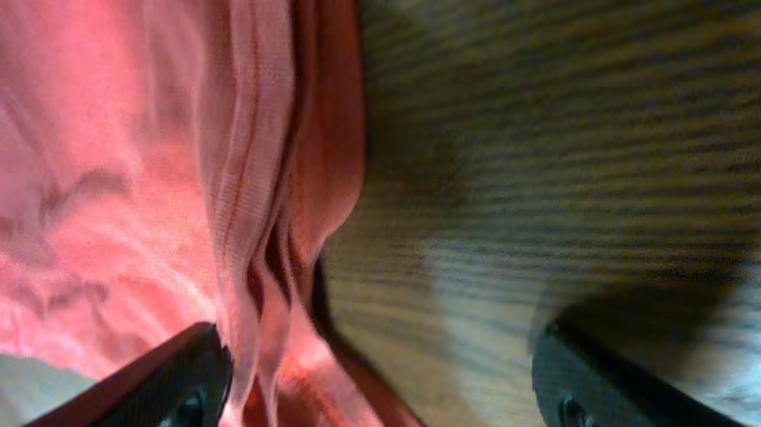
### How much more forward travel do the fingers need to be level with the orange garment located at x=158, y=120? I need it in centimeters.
5 centimeters

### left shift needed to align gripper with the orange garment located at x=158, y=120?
yes

